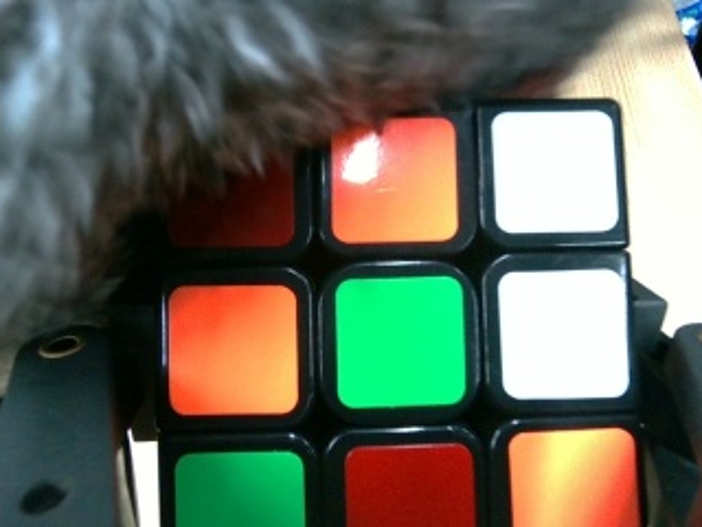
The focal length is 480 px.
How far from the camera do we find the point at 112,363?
66 mm

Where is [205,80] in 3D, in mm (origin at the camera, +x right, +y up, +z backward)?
(-21, 26, -67)

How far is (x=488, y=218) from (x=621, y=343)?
26 mm

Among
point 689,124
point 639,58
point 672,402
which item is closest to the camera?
point 672,402

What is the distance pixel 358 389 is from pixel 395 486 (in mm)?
15

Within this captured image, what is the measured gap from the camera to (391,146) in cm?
7.2

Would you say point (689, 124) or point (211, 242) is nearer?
point (211, 242)

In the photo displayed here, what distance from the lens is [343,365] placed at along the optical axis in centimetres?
6.9

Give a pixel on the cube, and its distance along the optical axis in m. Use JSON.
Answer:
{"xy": [398, 339], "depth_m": 0.070}

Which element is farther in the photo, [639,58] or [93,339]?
[639,58]

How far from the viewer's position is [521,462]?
2.70 inches

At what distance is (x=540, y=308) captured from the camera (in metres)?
0.071

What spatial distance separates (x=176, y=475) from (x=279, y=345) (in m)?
0.024

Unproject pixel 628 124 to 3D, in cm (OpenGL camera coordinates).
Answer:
(12.6, 6.3, -22.0)

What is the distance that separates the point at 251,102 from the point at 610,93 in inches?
8.63

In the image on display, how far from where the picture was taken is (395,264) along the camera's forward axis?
0.232 ft

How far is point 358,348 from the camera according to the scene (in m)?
0.070

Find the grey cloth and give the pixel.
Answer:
(84, 121)

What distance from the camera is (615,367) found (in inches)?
2.73
